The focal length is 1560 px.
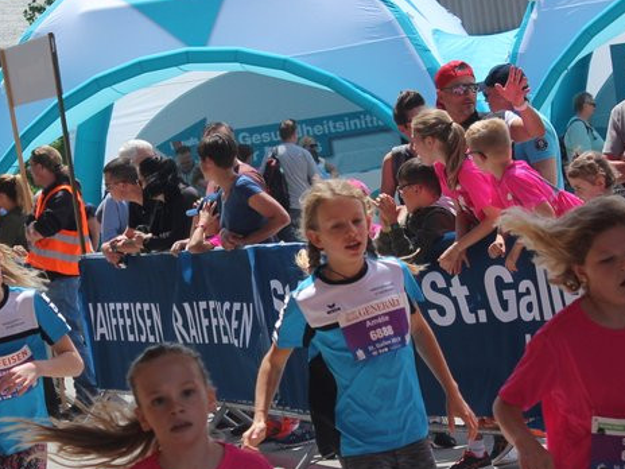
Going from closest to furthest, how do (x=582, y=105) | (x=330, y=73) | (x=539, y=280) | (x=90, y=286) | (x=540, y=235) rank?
(x=540, y=235) → (x=539, y=280) → (x=90, y=286) → (x=582, y=105) → (x=330, y=73)

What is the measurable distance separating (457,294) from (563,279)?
14.3 ft

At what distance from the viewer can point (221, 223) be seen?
11333 millimetres

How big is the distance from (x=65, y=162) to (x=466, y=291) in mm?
6436

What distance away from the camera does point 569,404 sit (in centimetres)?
488

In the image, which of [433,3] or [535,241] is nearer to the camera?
[535,241]

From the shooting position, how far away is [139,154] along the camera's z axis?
1288 cm

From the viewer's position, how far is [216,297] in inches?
453

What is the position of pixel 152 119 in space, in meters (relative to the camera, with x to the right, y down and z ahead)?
(-2.80, -2.02, 27.41)

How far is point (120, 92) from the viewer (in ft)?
74.3

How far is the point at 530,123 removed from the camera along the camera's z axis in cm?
1038

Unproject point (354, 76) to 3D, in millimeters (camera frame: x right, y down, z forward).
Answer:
(553, -2073, 20603)

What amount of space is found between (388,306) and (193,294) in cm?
593

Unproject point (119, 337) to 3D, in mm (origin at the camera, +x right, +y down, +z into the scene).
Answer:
(-1648, 879, 13246)

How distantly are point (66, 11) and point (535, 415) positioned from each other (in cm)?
1512

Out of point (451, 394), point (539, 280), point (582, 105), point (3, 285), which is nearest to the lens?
point (451, 394)

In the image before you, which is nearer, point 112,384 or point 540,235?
point 540,235

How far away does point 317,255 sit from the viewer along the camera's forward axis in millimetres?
6207

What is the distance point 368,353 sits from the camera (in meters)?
5.95

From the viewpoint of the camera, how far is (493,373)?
30.3 feet

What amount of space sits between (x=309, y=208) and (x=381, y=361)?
66 centimetres

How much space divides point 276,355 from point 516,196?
9.60 feet

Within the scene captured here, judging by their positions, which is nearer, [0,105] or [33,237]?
[33,237]
